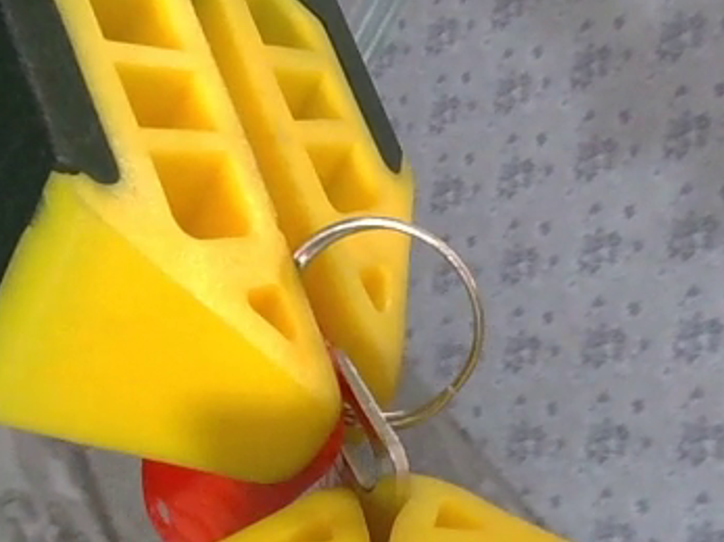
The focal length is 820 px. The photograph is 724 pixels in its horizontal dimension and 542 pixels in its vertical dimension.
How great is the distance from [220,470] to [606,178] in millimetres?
709

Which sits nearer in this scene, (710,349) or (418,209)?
(710,349)

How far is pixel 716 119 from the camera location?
682 mm

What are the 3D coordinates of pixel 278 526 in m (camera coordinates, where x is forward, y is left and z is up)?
(0.082, 0.008, -0.025)

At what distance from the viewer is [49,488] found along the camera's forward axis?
21.40 inches

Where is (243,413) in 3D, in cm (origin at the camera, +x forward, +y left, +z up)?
(8.8, 1.3, -1.5)

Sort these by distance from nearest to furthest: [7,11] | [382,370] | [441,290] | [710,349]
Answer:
1. [7,11]
2. [382,370]
3. [710,349]
4. [441,290]

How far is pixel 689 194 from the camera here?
69.9 cm

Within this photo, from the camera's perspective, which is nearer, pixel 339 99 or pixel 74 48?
pixel 74 48

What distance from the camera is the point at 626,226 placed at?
2.422 feet

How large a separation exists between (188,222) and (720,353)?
0.676 metres

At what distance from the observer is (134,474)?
1.925 ft

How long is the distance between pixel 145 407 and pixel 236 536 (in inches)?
0.68

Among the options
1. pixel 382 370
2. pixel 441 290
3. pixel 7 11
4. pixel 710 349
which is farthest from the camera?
pixel 441 290

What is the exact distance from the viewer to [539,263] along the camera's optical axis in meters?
0.798

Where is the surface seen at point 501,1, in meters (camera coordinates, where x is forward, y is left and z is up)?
(0.822, -0.144, 0.279)

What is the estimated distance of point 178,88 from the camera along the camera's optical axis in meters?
0.092

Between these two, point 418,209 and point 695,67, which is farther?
point 418,209

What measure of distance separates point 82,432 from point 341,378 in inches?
1.14

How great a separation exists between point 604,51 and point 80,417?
0.742m

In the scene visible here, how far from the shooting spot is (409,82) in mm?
905

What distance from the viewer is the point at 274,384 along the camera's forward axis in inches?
3.35

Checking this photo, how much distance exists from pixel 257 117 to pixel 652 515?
0.720 m
